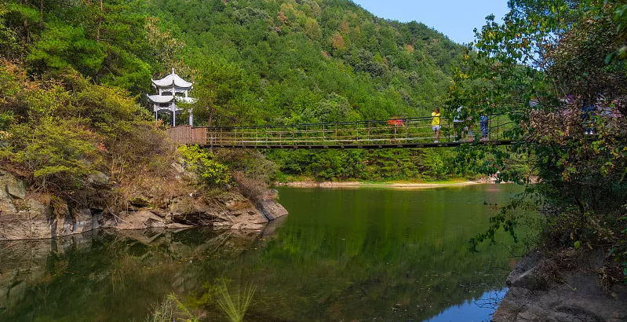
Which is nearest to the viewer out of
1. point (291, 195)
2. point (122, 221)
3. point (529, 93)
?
point (529, 93)

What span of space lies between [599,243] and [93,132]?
60.4 ft

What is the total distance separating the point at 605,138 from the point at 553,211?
3974 mm

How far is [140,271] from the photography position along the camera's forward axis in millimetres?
12086

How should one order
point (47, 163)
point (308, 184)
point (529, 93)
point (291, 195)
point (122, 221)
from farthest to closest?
point (308, 184)
point (291, 195)
point (122, 221)
point (47, 163)
point (529, 93)

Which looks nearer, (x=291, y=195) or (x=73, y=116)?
(x=73, y=116)

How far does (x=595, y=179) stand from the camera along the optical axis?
6957 millimetres

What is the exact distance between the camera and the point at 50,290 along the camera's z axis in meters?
10.3

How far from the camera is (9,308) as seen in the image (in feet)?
30.0

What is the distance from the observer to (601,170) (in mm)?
5770

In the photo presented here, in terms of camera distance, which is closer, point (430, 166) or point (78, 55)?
point (78, 55)

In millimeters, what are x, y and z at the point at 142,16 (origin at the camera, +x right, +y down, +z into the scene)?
(-9171, -7720, 22875)

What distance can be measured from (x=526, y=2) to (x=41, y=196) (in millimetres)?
16818

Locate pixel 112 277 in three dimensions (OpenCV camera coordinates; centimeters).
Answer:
(-540, 313, 1147)

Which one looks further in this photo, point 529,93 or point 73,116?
point 73,116

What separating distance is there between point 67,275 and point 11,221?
4819 millimetres

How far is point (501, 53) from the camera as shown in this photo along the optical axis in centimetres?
731

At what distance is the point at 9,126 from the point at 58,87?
2.30 meters

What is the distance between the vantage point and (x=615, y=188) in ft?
21.5

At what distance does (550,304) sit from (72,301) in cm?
984

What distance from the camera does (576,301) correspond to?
6.93 m

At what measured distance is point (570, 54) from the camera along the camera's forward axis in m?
6.43

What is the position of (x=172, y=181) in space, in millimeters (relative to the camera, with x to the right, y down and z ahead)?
(-6367, 937, 19234)
